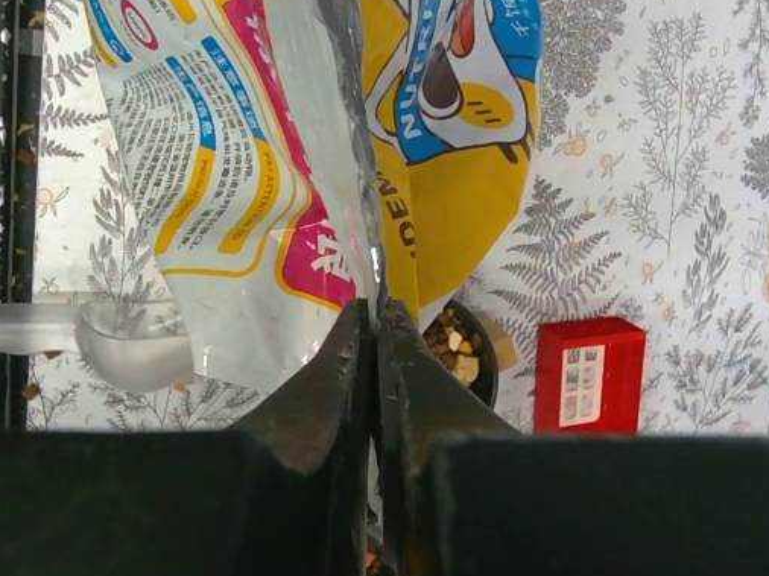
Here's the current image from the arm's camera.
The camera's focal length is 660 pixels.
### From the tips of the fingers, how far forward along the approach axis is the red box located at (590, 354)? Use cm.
Roughly 13.4 cm.

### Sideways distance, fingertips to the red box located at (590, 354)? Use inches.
Something like 5.5 in right.

